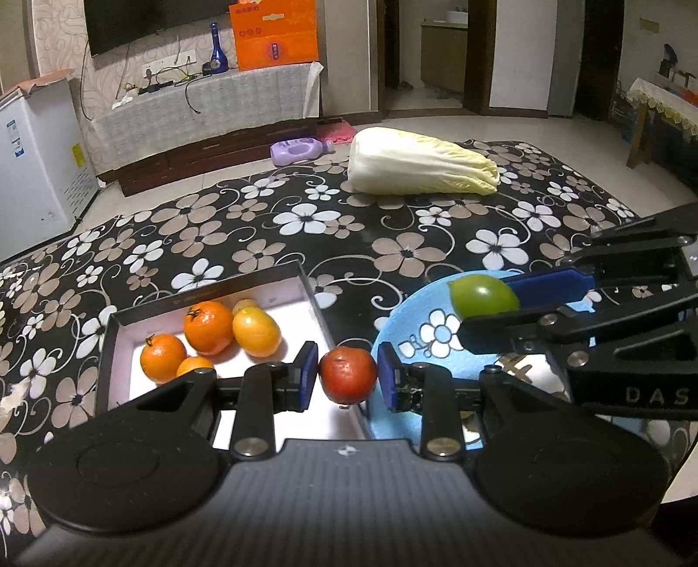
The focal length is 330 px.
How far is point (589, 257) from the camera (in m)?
0.122
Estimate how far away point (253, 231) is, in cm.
36.9
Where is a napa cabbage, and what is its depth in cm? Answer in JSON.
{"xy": [419, 164], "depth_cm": 36.9}
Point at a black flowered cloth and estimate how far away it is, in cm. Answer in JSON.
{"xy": [306, 227], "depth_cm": 36.7}
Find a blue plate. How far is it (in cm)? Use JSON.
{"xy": [419, 323], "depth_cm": 23.7}
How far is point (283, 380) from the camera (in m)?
0.108
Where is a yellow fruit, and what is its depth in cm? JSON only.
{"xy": [256, 329], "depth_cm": 22.1}
